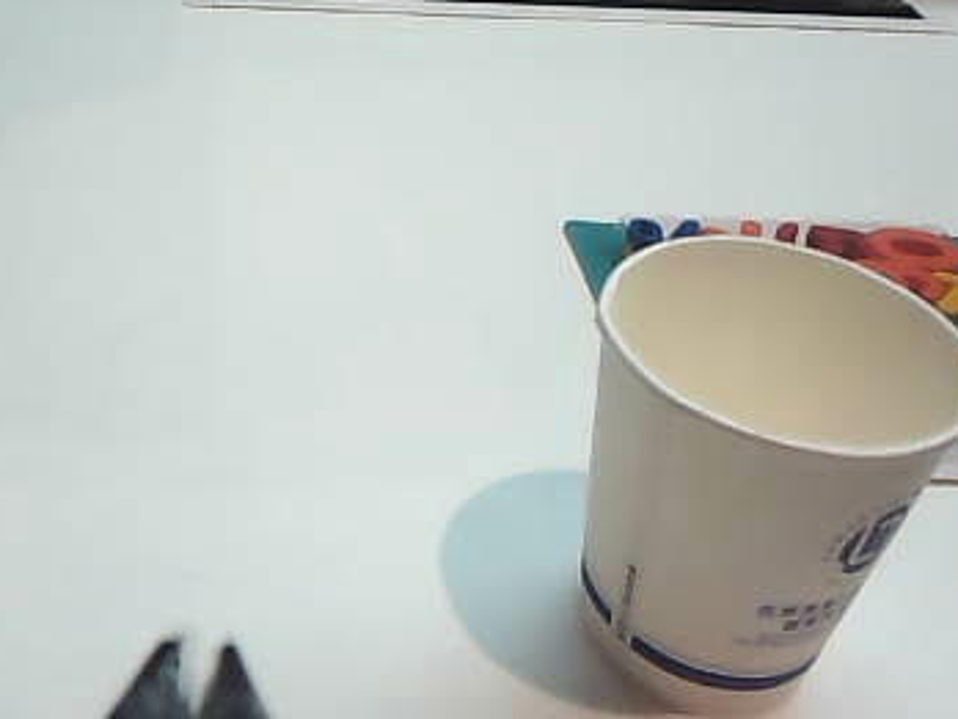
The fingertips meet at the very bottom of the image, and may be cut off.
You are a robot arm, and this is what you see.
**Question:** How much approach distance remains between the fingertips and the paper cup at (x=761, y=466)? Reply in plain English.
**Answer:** Moving straight along its axis, the tool tip reaches the level of the paper cup at (x=761, y=466) after 113 millimeters.

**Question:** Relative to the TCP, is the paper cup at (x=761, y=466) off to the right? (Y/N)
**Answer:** Y

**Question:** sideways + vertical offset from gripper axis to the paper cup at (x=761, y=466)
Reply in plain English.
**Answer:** The sideways and vertical offset from the gripper's axis to the paper cup at (x=761, y=466) is 90 millimeters to the right and 76 millimeters down.

